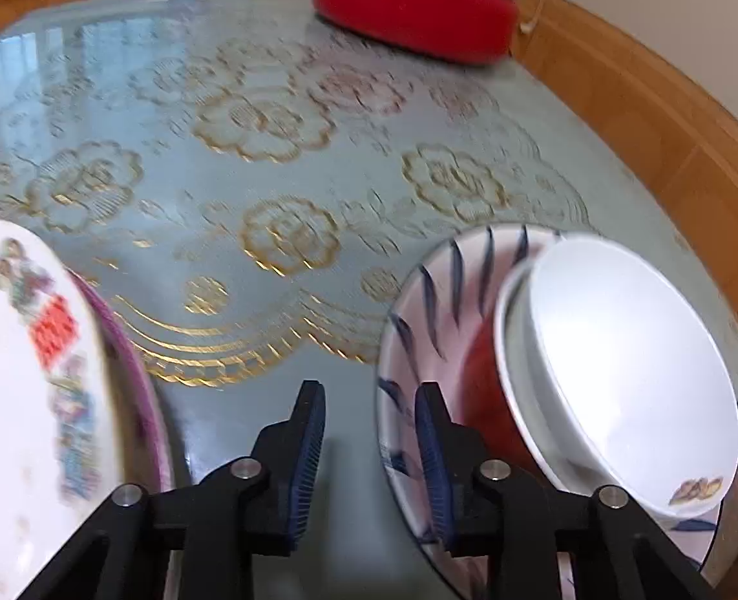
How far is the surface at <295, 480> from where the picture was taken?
The depth is 7.7 centimetres.
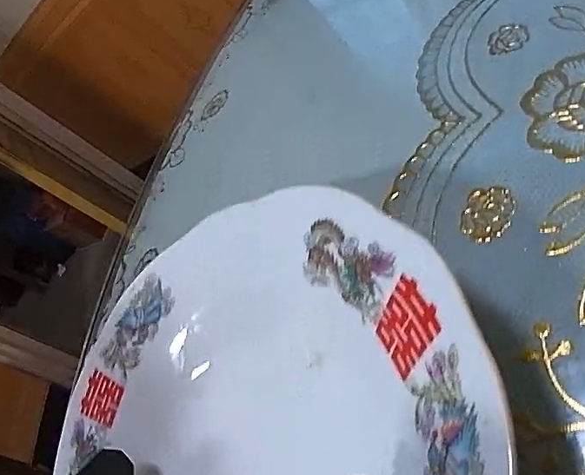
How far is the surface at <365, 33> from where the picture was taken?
The depth is 27.1 centimetres.
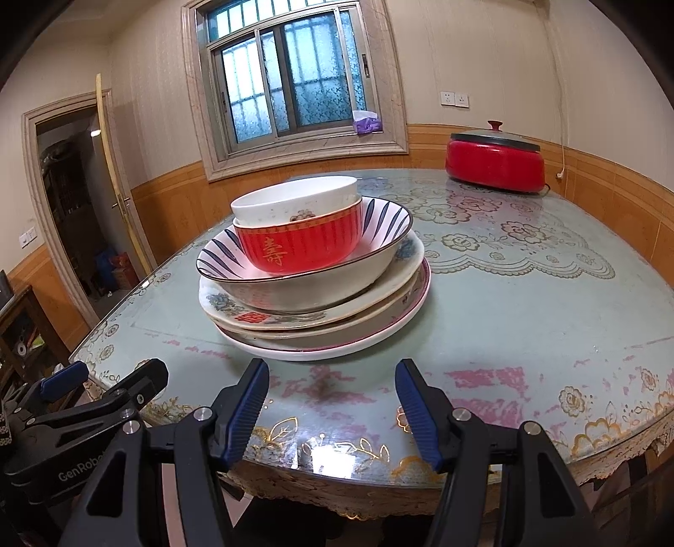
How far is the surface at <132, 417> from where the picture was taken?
The depth is 7.0 centimetres.
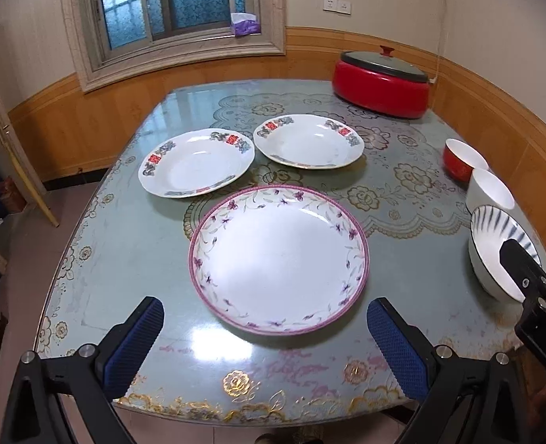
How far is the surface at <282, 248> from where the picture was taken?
The depth is 27.6 centimetres.
